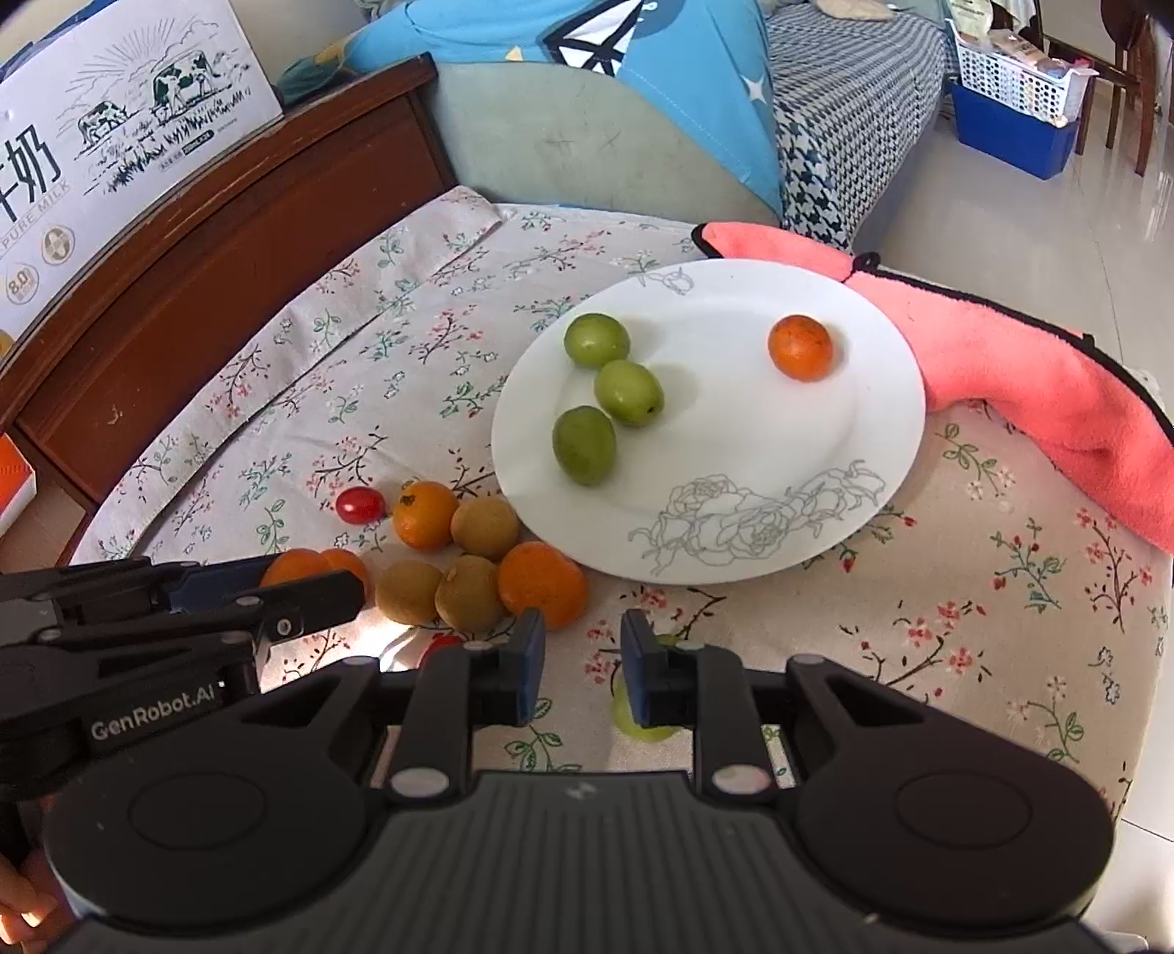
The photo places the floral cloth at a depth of 16.8 cm.
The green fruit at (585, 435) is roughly 2.7 cm across.
